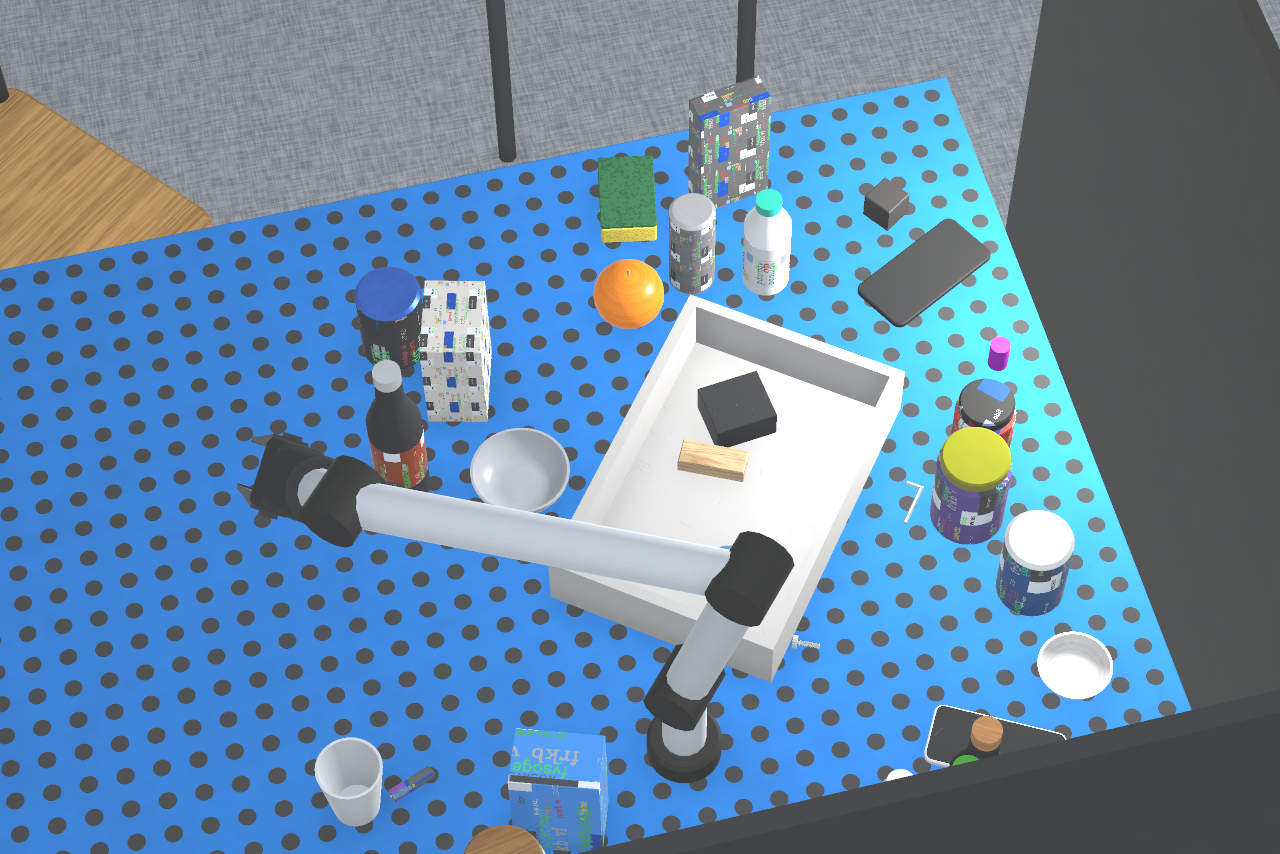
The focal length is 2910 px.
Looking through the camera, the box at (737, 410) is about 11 ft away.
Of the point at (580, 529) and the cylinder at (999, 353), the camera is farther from the cylinder at (999, 353).
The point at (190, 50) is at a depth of 16 ft.
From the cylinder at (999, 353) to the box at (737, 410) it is 1 ft.
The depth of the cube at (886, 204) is 11 ft.
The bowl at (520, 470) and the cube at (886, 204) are 2 ft apart.
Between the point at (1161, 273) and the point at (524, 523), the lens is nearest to the point at (524, 523).
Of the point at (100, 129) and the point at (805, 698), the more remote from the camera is the point at (100, 129).
